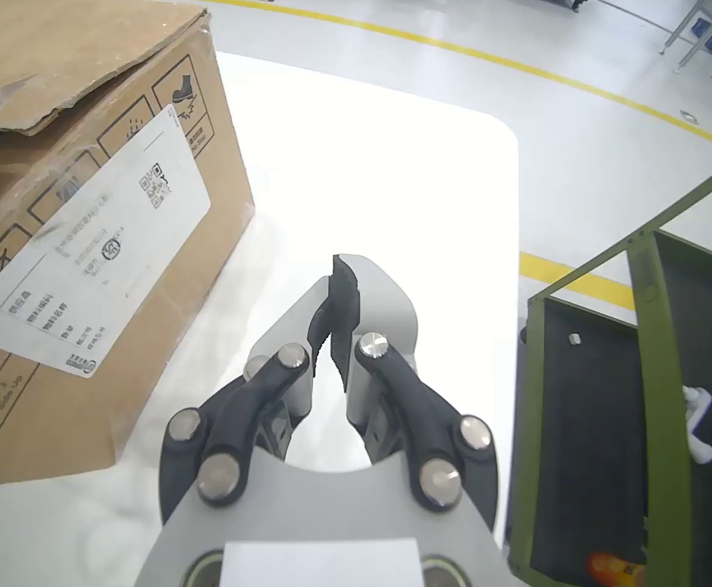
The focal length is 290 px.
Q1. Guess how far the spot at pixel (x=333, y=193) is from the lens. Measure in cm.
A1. 30.4

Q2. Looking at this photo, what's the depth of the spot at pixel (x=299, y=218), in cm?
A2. 28.7

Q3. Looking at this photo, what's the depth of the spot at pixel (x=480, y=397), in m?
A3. 0.236

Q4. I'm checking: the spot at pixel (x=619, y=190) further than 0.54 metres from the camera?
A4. yes

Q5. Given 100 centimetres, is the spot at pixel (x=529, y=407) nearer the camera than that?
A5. yes

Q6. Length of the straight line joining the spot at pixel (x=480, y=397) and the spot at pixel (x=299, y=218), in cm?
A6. 22.5

